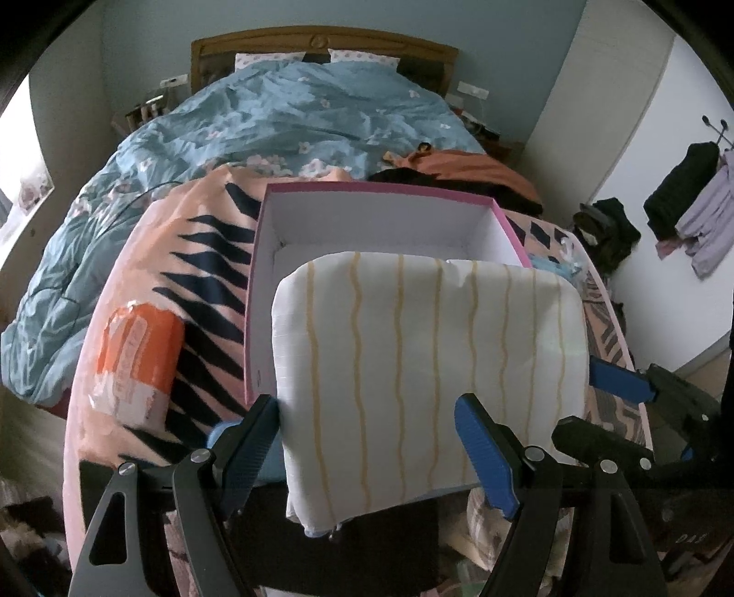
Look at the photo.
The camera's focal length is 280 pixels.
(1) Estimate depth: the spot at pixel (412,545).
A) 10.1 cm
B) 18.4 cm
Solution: B) 18.4 cm
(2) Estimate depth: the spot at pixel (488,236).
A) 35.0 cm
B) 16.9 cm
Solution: A) 35.0 cm
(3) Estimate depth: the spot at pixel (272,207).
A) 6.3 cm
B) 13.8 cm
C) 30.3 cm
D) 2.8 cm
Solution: C) 30.3 cm
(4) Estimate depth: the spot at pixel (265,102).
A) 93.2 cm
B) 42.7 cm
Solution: A) 93.2 cm
